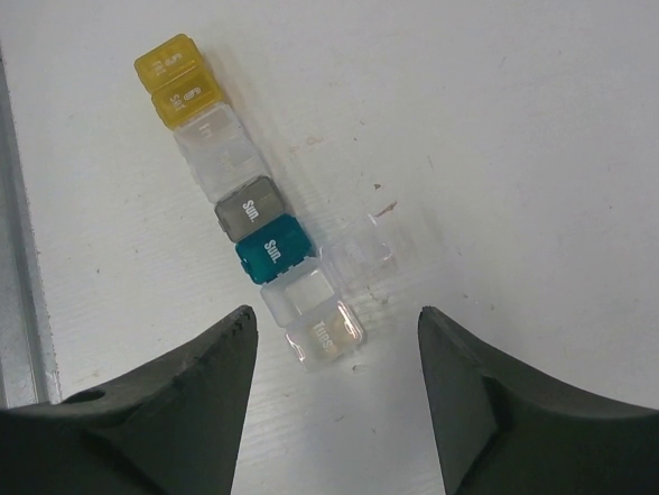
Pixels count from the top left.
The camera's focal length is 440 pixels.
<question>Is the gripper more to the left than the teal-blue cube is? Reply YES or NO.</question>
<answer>NO</answer>
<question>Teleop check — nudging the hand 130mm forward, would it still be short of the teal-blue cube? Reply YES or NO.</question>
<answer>NO</answer>
